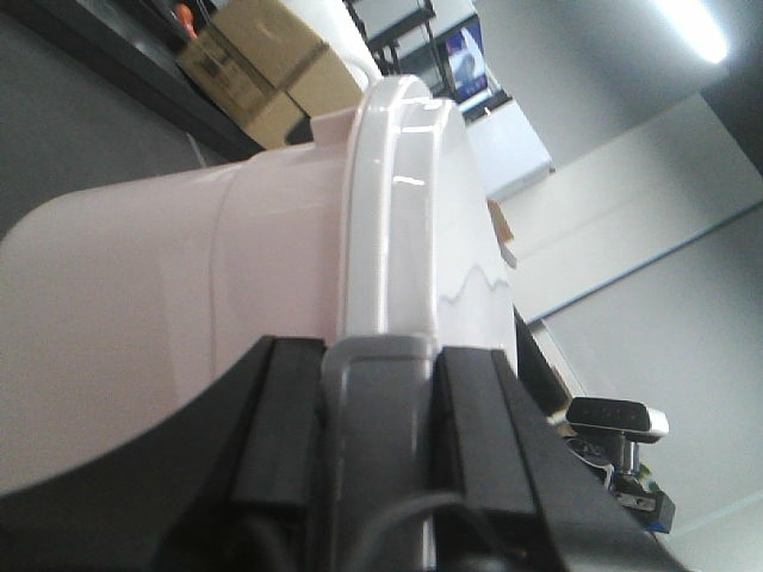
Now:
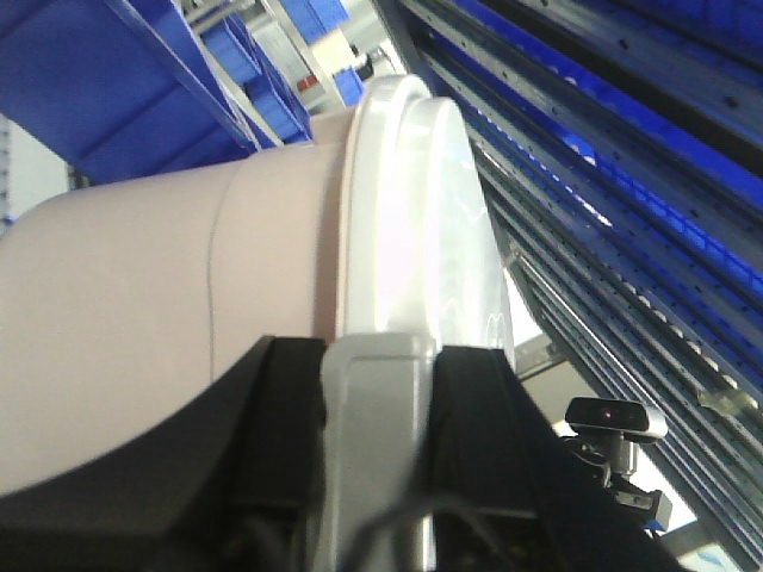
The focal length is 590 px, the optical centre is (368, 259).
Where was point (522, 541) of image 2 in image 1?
on the gripper
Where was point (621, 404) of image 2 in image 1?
[623, 404]
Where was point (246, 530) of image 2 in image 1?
on the gripper
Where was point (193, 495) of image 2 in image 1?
on the gripper
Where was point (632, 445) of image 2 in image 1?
[633, 445]
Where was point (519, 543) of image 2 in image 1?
on the gripper
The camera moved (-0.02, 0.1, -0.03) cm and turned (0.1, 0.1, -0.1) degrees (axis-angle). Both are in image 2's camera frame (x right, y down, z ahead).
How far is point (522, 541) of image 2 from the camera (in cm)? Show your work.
Same point in image 1: it moves with the camera, so can't triangulate
Depth by eye ≈ 7.1 cm
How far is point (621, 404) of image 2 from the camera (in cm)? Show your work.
Same point in image 1: (623, 404)
Lens distortion: small
Corrected for the turn = (623, 404) rotated by (-0.1, -0.1, 0.1) degrees = (622, 405)
Disparity in x = 622 - 621 = 1 px, too small to triangulate
Depth by eye ≈ 48.8 cm
